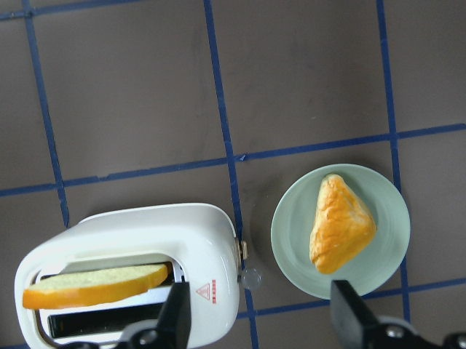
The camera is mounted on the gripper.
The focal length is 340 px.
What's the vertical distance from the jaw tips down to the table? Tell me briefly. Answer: The fingertips are 0.332m off the table.
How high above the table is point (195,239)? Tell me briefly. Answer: Point (195,239) is 0.155m above the table.
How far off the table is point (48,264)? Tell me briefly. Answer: Relative to the table, the height of point (48,264) is 0.157m.
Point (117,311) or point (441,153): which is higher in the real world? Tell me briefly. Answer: The one that's higher is point (117,311).
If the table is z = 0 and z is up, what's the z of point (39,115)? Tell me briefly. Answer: Relative to the table, the height of point (39,115) is 0.000m.
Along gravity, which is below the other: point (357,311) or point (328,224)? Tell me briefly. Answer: Of point (357,311) and point (328,224), point (328,224) is lower.
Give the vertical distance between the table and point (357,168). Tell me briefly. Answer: Measured up from the table, point (357,168) is at 0.018m.
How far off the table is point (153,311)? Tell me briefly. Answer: Point (153,311) is 0.147m above the table.
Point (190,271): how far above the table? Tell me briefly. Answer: Measured up from the table, point (190,271) is at 0.162m.
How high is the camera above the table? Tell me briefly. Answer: The camera is 0.483m above the table.
